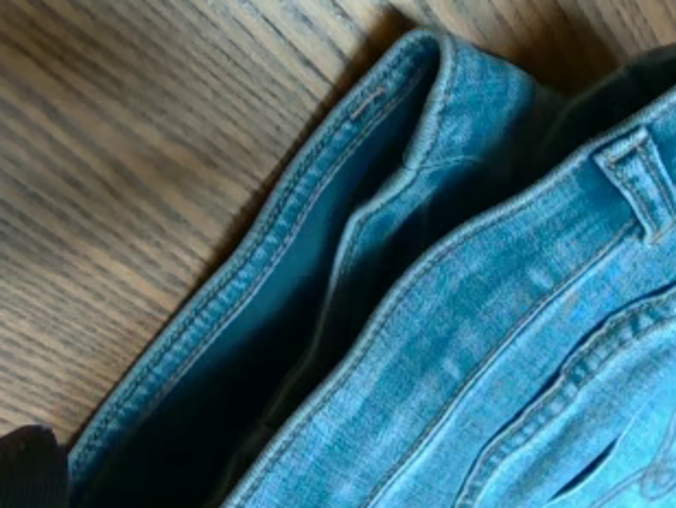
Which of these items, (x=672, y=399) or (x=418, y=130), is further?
(x=672, y=399)

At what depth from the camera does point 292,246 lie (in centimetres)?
16.9

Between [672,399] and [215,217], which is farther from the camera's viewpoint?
[672,399]

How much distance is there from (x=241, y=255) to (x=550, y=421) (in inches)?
4.11

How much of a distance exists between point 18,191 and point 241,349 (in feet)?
0.20

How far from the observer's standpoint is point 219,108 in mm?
154

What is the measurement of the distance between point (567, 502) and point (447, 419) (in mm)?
90

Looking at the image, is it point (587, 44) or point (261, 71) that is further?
point (587, 44)

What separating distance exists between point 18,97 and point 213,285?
0.06 metres

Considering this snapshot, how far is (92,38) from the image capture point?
0.454 feet

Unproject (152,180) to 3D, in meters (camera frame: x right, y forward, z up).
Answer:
(-0.040, 0.156, 0.016)

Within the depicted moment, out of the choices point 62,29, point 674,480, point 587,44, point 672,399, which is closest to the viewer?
point 62,29

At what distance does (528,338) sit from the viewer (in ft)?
0.60

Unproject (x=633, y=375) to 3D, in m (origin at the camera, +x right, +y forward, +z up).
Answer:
(0.089, 0.209, -0.037)

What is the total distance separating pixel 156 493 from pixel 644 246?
143 millimetres

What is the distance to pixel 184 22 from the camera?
0.14 metres

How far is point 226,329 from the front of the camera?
17.5 centimetres

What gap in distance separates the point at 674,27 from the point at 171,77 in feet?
0.46

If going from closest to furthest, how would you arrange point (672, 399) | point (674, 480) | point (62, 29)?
1. point (62, 29)
2. point (672, 399)
3. point (674, 480)

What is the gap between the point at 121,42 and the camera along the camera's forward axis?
0.14 meters

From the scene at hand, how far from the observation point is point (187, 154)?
15.6cm

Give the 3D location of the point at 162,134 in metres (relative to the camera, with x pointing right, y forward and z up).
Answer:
(-0.036, 0.152, 0.025)

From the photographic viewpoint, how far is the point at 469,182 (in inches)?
6.62
